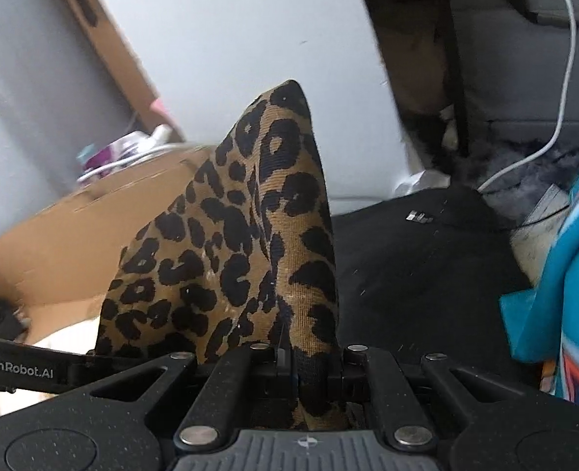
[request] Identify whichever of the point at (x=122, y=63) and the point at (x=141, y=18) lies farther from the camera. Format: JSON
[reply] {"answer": "point at (x=122, y=63)"}
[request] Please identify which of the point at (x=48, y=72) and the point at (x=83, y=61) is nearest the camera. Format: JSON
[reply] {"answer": "point at (x=48, y=72)"}
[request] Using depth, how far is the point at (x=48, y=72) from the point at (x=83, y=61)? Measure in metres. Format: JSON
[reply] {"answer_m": 0.107}
